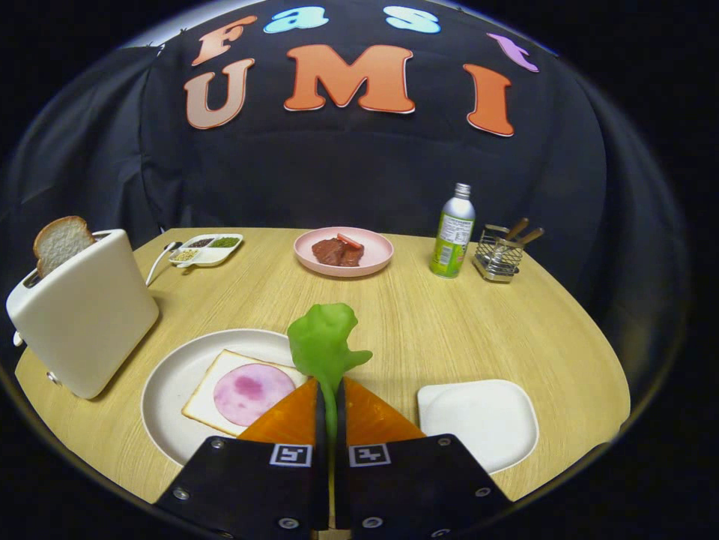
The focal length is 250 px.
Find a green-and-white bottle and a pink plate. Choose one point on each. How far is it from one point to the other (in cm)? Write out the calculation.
Green-and-white bottle: pixel (457, 218), depth ≈ 38.7 cm
Pink plate: pixel (357, 271), depth ≈ 44.1 cm
Offset across the image ≈ 20.7 cm
Depth offset = 44.1 − 38.7 = 5.4 cm
Straight-line distance = √(offset across the image² + depth offset²) = √(20.7² + 5.4²) = 21.4 cm
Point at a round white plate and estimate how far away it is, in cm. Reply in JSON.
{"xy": [177, 433], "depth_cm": 15.1}
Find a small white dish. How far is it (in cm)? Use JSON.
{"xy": [480, 409], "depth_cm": 18.9}
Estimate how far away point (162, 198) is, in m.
0.811
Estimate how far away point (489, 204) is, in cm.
61.1
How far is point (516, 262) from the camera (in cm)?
40.0
